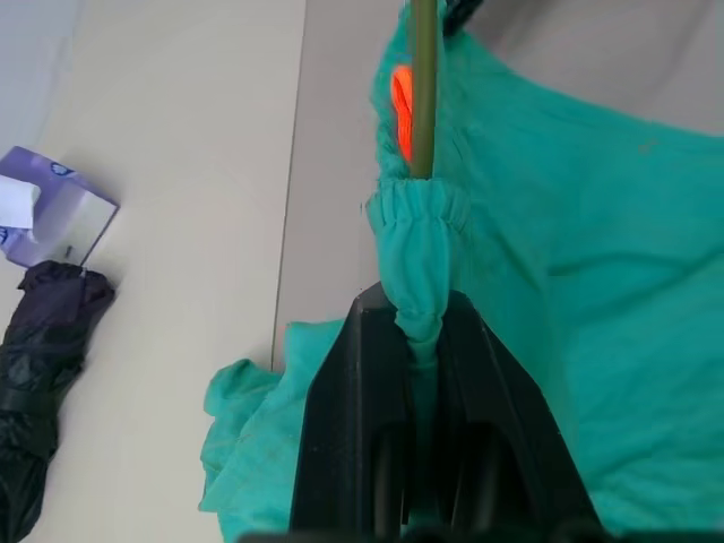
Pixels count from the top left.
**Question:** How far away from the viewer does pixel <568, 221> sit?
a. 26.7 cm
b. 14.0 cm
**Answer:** a

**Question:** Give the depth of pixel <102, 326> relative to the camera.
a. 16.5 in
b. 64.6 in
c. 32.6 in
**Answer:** a

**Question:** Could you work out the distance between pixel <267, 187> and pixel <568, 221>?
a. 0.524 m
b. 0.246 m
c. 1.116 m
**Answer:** b

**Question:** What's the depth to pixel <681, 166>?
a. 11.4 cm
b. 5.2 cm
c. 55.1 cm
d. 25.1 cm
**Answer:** d

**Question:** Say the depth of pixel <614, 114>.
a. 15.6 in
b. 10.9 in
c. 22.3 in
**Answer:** b

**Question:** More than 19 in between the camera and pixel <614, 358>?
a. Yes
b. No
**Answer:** b

